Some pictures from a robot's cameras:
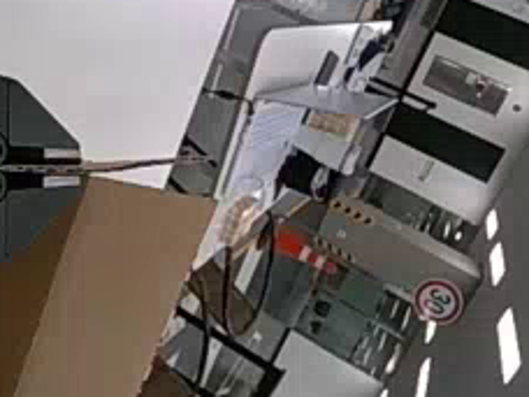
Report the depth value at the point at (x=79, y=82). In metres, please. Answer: I'd say 0.39 metres.
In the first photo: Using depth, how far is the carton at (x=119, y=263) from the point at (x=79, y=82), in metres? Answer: About 0.17 metres apart.
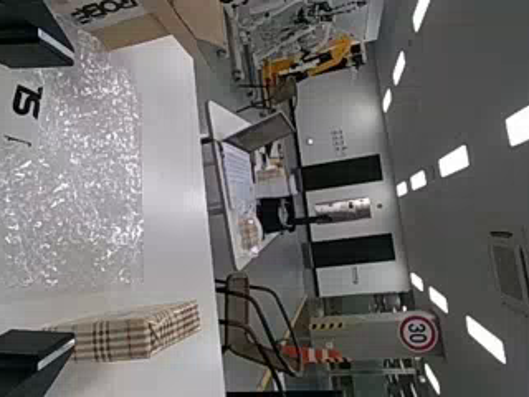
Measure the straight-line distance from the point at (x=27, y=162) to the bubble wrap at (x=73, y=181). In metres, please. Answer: I'd say 0.05 metres.
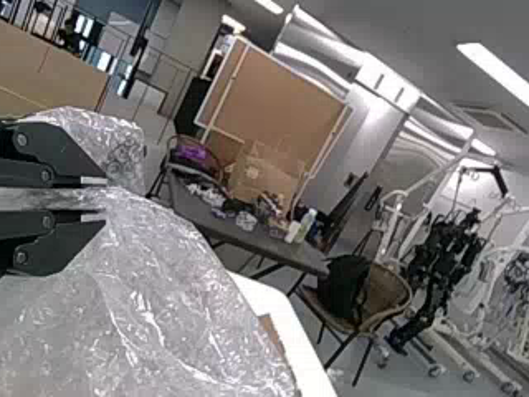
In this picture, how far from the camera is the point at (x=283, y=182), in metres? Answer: About 1.97 metres.
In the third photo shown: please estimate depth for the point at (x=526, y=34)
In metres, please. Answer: Around 2.87 metres.
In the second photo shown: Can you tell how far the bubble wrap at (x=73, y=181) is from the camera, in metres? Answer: It's roughly 0.33 metres from the lens.
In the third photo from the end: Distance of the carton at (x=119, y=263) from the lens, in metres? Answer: Roughly 0.31 metres from the viewpoint.
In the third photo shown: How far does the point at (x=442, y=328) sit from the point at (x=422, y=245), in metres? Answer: The distance is about 1.76 metres.
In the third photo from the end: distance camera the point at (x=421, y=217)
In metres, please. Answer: Looks like 10.71 metres.
